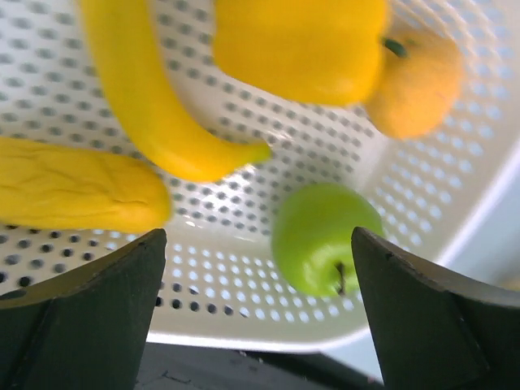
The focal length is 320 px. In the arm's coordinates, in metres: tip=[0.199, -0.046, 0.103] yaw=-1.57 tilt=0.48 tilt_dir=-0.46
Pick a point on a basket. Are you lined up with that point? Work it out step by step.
Basket: at (455, 187)
Spot straight below the gripper: (234, 175)
Offset right in the picture ≈ 0.141 m
Offset up in the picture ≈ -0.008 m
Picture right, in the arm's axes = (cos(yaw), sin(yaw)) = (cos(-1.57), sin(-1.57)) = (0.001, -1.000)
Picture up, in the arm's axes = (-sin(yaw), cos(yaw)) = (1.000, 0.001)
Move = offset right × picture right + offset up × picture up = 0.141 × (0.001, -1.000) + (-0.008) × (1.000, 0.001) = (-0.008, -0.141) m
New position = tip + move = (0.199, -0.046) + (-0.008, -0.141) = (0.191, -0.187) m
Length of the move = √((-0.008)² + (-0.141)²) = 0.141 m
Lined up (within 0.02 m)? 0.141 ≥ 0.02, so no
